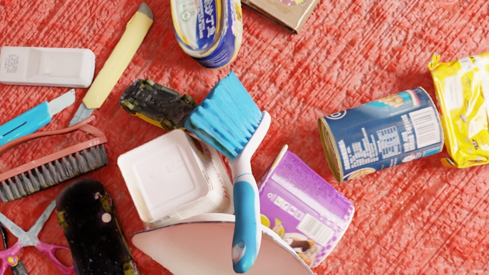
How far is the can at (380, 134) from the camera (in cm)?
59.9
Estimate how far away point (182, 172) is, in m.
0.55
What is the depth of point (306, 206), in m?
0.55
